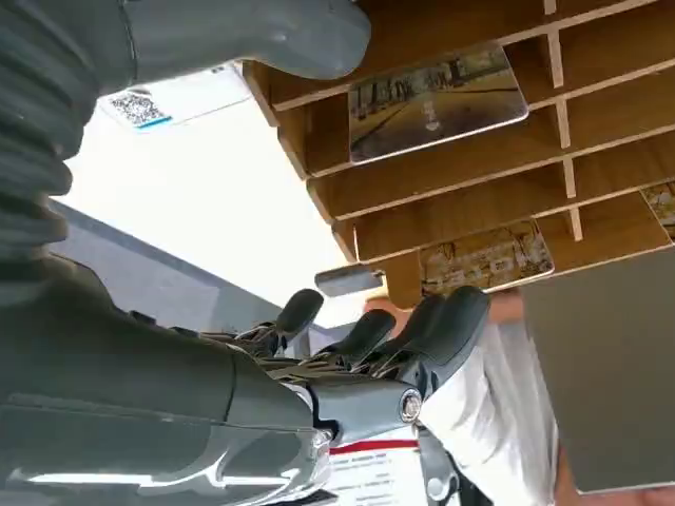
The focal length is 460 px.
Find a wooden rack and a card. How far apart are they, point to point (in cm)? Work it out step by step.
Wooden rack: pixel (671, 84), depth ≈ 17.2 cm
Card: pixel (425, 105), depth ≈ 14.3 cm
Difference across the image ≈ 9.8 cm
Depth difference = 17.2 − 14.3 = 2.9 cm
Total distance = √(difference across the image² + depth difference²) = √(9.8² + 2.9²) = 10.2 cm
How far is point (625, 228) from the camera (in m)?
0.21
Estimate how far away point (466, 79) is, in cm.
14.3
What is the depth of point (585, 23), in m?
0.17
